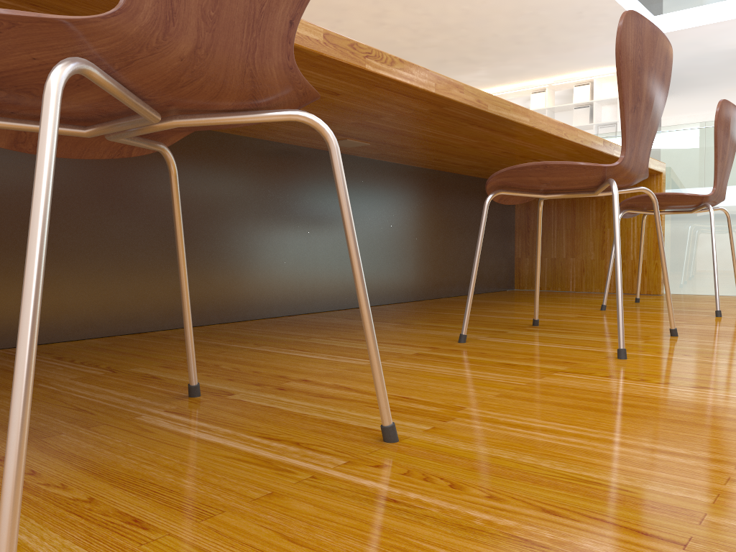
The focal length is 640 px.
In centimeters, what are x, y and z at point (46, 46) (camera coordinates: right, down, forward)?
(-25, -18, 49)

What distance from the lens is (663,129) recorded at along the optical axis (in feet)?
25.1

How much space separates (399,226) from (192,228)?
99 cm

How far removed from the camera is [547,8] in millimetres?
7016

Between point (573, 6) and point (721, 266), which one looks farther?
point (573, 6)

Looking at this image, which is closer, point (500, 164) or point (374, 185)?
point (374, 185)

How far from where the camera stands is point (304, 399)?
0.92 metres

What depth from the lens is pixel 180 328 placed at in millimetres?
1756

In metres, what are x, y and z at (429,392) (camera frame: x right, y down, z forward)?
(0.09, 0.18, 0.96)

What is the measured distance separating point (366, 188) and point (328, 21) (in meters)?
5.88

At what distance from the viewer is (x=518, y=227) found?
335cm

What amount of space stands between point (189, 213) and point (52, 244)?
39 cm

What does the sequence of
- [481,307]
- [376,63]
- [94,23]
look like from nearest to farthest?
[94,23] → [376,63] → [481,307]

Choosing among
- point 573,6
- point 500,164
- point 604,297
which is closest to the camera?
point 604,297

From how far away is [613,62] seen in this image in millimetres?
8669

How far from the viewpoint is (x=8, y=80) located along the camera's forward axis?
0.54m

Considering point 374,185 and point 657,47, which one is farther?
point 374,185

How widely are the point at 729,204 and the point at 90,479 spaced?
2985mm

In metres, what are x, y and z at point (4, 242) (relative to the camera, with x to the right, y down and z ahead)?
(-0.80, -0.07, 1.40)

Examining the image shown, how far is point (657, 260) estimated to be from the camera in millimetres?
2927

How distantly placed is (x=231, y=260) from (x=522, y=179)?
2.96 feet

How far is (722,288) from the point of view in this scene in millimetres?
2888

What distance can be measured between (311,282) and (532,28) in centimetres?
650
